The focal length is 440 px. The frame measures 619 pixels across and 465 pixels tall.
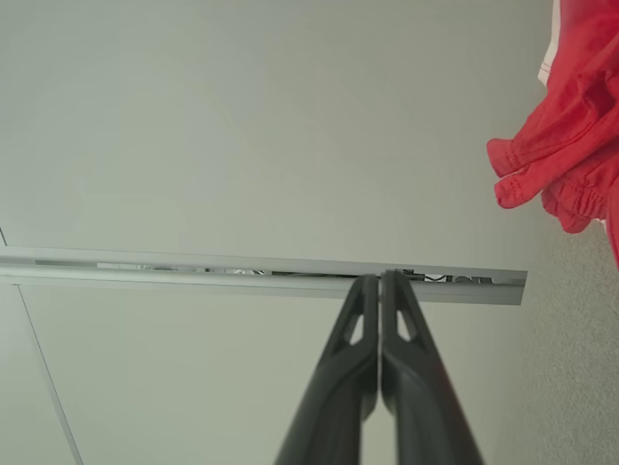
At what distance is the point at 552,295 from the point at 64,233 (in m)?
0.641

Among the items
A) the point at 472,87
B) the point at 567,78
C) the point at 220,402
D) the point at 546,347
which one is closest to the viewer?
the point at 567,78

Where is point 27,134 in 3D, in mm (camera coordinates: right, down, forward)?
(-358, -124, 615)

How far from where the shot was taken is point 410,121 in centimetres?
53.8

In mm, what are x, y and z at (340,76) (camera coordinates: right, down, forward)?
(38, -187, 530)

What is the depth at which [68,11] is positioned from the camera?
1.797 feet

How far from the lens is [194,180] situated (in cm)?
60.6

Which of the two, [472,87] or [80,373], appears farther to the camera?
[80,373]

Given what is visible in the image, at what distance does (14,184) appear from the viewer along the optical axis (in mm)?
651

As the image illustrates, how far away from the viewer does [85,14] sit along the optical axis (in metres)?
0.546

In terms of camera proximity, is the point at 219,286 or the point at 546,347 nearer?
the point at 546,347

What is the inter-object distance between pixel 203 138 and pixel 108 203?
0.550 feet

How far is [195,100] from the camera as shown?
562 mm

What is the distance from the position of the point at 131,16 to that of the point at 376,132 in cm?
31.0

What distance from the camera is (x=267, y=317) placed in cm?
68.5

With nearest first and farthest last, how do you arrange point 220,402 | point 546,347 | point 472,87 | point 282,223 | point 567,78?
point 567,78
point 546,347
point 472,87
point 282,223
point 220,402

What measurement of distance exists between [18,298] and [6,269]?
0.049m

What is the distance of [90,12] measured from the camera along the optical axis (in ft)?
1.783

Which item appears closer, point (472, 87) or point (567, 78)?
point (567, 78)

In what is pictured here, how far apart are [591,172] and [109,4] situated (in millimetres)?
543

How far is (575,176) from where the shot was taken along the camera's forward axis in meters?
0.228

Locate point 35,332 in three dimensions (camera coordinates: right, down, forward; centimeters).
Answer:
(-43.4, 16.0, 75.8)

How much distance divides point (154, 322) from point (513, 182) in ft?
1.984
